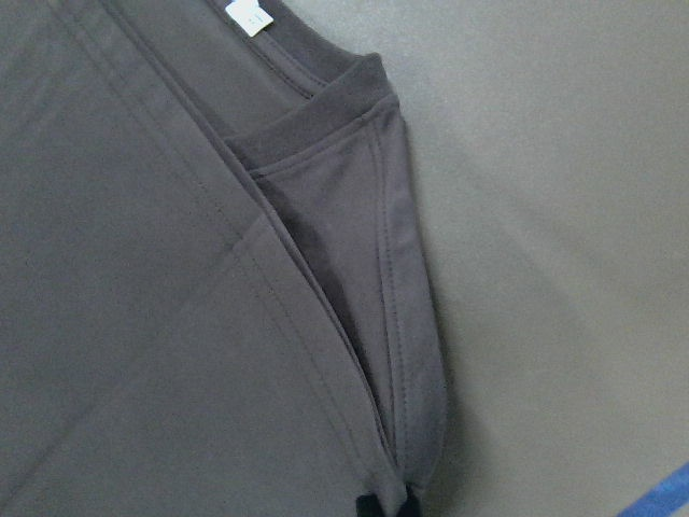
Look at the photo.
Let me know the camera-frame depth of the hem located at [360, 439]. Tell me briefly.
The camera is 17.7 centimeters from the hem located at [360, 439].
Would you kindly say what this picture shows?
The picture shows a dark grey garment, partly folded over itself, lying on a plain, pale surface.
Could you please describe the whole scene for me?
A dark grey fabric garment with visible lines of stitching lies folded on a smooth, light greyish surface, and a small white label can be seen near the top. A blue stripe crosses the bottom right corner, and something small and dark is at the bottom edge where the fabric comes together.
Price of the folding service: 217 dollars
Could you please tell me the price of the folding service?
The price of the folding service is 217 dollars.
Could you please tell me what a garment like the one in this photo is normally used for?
It is normally worn on the body as clothing.
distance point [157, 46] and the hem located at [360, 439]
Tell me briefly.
approx 19.7 centimeters
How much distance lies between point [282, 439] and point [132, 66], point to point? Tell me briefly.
Roughly 18.4 centimeters.
